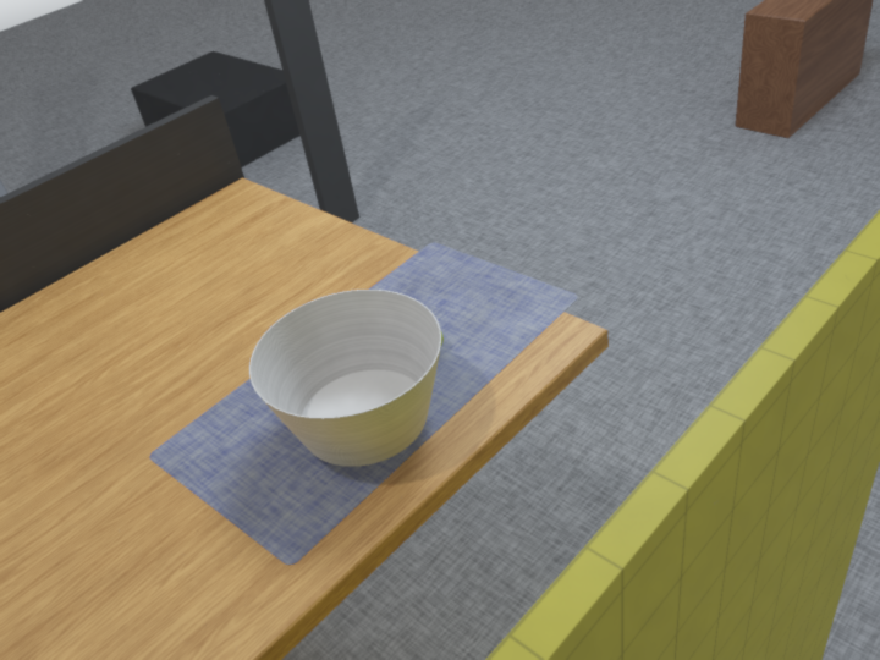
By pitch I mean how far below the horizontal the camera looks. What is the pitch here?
~39 degrees.
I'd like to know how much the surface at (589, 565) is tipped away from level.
~0 degrees.
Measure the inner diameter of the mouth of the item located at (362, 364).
~19 centimeters.
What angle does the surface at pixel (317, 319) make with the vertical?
~16 degrees.
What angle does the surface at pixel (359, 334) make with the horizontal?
~74 degrees.
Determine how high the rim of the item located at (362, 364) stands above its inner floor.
~9 centimeters.
